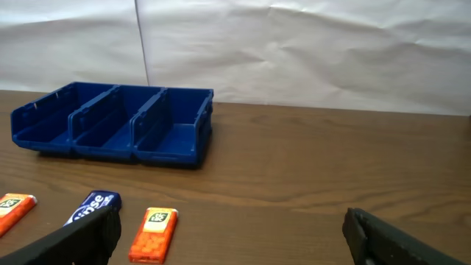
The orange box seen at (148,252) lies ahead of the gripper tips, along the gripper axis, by 84 mm.
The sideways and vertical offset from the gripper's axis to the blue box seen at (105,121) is 239 mm left and 110 mm down.
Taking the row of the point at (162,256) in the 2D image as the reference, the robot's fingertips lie above it.
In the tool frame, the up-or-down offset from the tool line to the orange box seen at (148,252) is 149 mm down.
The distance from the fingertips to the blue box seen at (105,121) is 412 mm.
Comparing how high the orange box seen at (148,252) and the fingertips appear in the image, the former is lower.
